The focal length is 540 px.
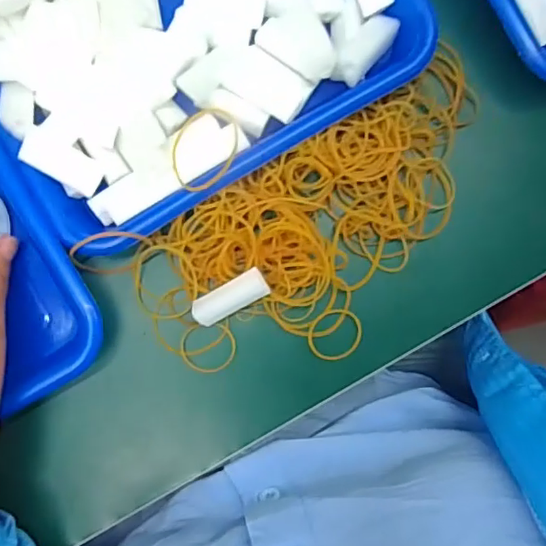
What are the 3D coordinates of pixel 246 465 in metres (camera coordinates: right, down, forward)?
(-0.018, 0.122, 0.328)

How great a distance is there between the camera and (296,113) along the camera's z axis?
1.050 ft

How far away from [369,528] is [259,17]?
28.5 centimetres

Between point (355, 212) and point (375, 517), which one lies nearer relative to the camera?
point (375, 517)

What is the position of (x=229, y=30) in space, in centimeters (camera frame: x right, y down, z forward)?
(-2.7, -14.0, 32.6)

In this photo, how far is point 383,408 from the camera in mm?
357

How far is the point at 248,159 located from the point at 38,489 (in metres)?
0.24

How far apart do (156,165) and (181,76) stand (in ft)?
0.17

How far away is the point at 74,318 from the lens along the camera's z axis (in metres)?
0.30

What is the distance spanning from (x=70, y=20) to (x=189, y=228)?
139mm

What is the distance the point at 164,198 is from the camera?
311mm

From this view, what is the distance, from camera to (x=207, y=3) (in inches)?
12.62

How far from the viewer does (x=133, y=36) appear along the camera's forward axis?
1.044 feet

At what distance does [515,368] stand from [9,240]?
0.978ft

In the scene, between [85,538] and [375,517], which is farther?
[85,538]

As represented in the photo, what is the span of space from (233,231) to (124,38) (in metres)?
0.13

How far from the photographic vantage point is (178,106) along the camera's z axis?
325 millimetres

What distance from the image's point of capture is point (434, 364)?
44.6 cm

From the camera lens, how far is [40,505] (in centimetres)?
31.7

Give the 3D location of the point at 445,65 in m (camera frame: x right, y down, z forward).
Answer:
(0.104, -0.125, 0.351)
